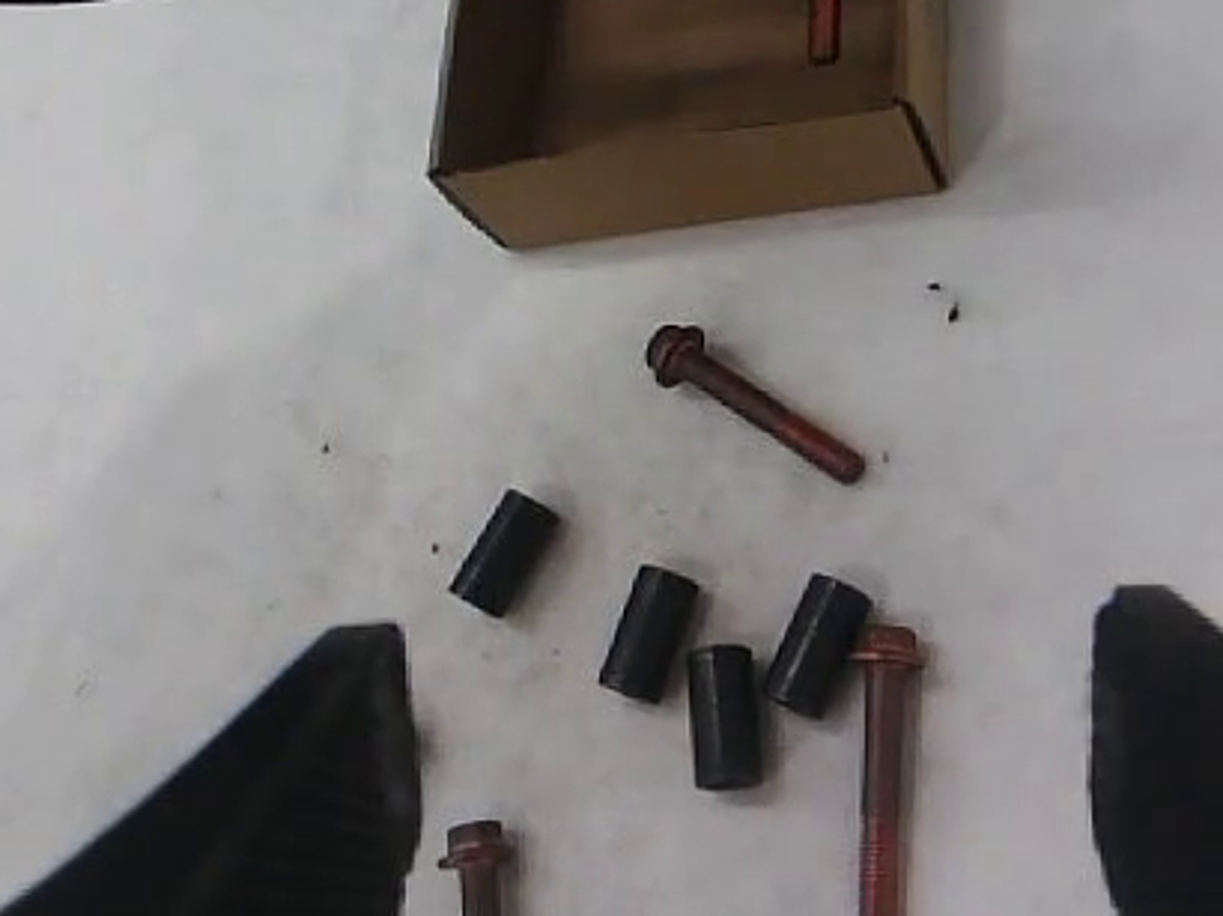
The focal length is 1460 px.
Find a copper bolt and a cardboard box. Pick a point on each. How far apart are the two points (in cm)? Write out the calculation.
Copper bolt: pixel (678, 347), depth ≈ 44.0 cm
Cardboard box: pixel (666, 102), depth ≈ 49.8 cm
Offset in the image plane ≈ 8.2 cm
Depth offset = 49.8 − 44.0 = 5.8 cm
Distance = √(offset in the image plane² + depth offset²) = √(8.2² + 5.8²) = 10.0 cm
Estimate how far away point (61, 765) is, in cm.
46.7
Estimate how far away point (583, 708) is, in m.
0.416
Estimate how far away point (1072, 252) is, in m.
0.424
